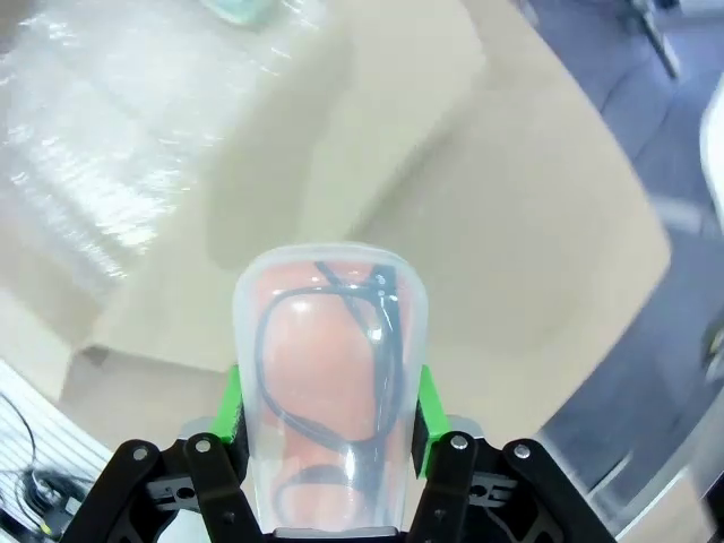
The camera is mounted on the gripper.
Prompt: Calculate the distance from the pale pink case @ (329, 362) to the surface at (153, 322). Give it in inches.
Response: 7.1 in.

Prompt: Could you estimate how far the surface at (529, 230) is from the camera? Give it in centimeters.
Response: 36.2 cm.

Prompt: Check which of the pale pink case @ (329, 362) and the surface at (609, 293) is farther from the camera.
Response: The surface at (609, 293).

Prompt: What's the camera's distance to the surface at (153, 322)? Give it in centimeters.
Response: 25.0 cm.

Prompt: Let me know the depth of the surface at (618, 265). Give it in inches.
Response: 15.5 in.

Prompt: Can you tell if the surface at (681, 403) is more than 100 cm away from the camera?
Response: Yes.

